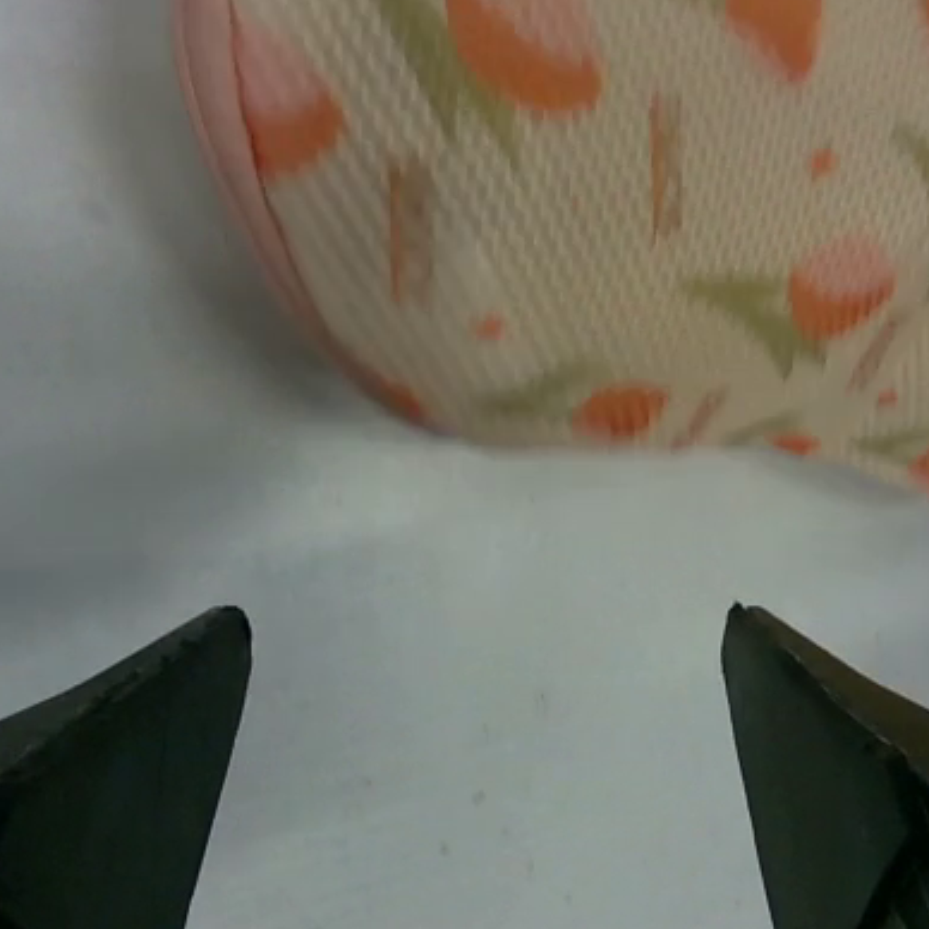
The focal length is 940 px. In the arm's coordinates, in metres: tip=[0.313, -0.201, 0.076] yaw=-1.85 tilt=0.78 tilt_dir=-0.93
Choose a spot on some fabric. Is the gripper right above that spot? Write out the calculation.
Fabric: pixel (824, 168)
Going straight down, the gripper lands at: (350, 508)
Error right in the picture ≈ 0.075 m
Error up in the picture ≈ 0.071 m
Picture right, in the arm's axes = (cos(yaw), sin(yaw)) = (cos(-1.85), sin(-1.85)) = (-0.276, -0.961)
Picture up, in the arm's axes = (-sin(yaw), cos(yaw)) = (0.961, -0.276)
Move = error right × picture right + error up × picture up = 0.075 × (-0.276, -0.961) + 0.071 × (0.961, -0.276) = (0.048, -0.092) m
Goal = tip + move = (0.313, -0.201) + (0.048, -0.092) = (0.361, -0.293) m
Distance to move = √(0.048² + (-0.092)²) = 0.104 m
Lined up (within 0.02 m)? 0.104 ≥ 0.02, so no
